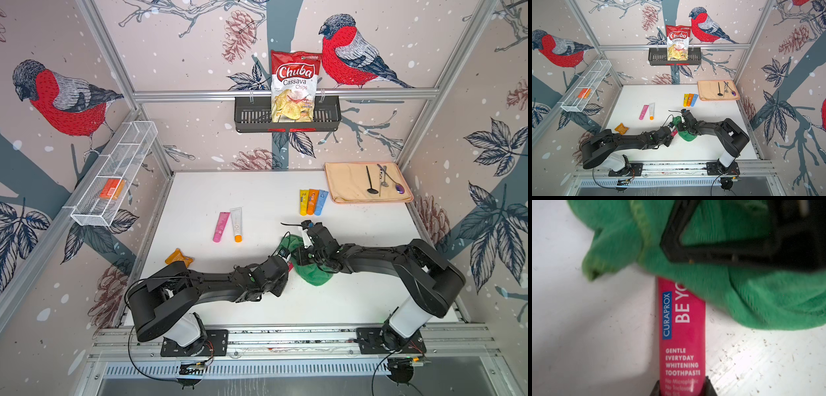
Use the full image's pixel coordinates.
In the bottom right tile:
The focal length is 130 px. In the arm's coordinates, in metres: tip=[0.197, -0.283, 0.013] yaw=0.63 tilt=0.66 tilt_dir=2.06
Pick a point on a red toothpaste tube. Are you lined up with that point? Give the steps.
Red toothpaste tube: at (682, 338)
Spot straight below the gripper: (680, 385)
Offset right in the picture ≈ -0.001 m
Offset up in the picture ≈ 0.031 m
Picture right, in the arm's axes = (cos(yaw), sin(yaw)) = (cos(0.63), sin(0.63)) = (0.808, 0.589)
Picture up, in the arm's axes = (-sin(yaw), cos(yaw)) = (-0.589, 0.808)
Move = offset right × picture right + offset up × picture up = -0.001 × (0.808, 0.589) + 0.031 × (-0.589, 0.808) = (-0.019, 0.024) m
Target = tip + move = (0.197, -0.283) + (-0.019, 0.024) = (0.178, -0.259) m
Distance to move = √((-0.019)² + 0.024²) = 0.031 m
Lined up (within 0.02 m)? 0.031 ≥ 0.02, so no
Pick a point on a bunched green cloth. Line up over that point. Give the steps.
Bunched green cloth: at (757, 301)
Spot straight below the gripper: (680, 385)
Offset right in the picture ≈ 0.045 m
Offset up in the picture ≈ 0.053 m
Picture right, in the arm's axes = (cos(yaw), sin(yaw)) = (cos(0.63), sin(0.63)) = (0.808, 0.589)
Picture up, in the arm's axes = (-sin(yaw), cos(yaw)) = (-0.589, 0.808)
Move = offset right × picture right + offset up × picture up = 0.045 × (0.808, 0.589) + 0.053 × (-0.589, 0.808) = (0.005, 0.069) m
Target = tip + move = (0.197, -0.283) + (0.005, 0.069) = (0.202, -0.214) m
Distance to move = √(0.005² + 0.069²) = 0.069 m
Lined up before moving (within 0.02 m)? 0.069 ≥ 0.02, so no
